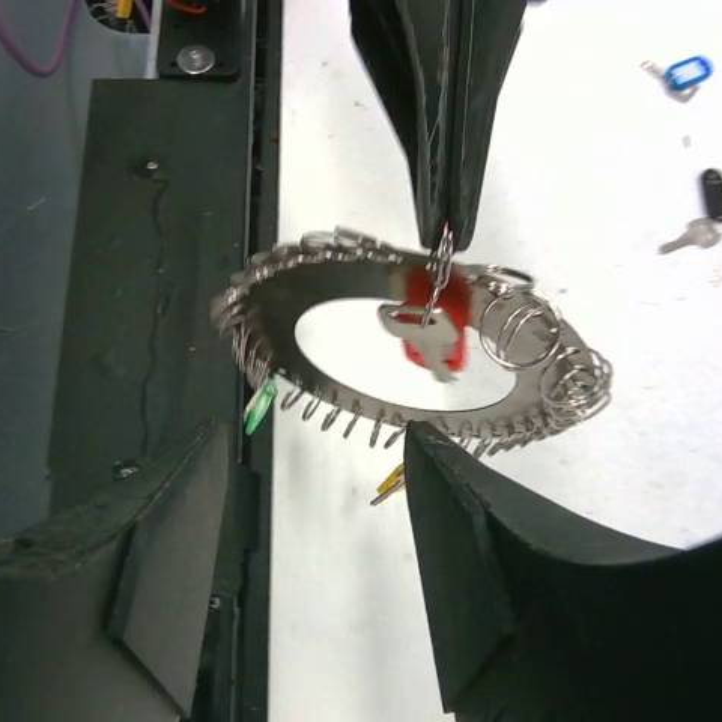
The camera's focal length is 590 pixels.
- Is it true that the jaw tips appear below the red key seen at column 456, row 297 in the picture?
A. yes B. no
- A
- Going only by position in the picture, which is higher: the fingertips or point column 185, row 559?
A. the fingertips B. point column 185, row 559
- A
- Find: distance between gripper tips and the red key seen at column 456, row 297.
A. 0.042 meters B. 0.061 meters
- B
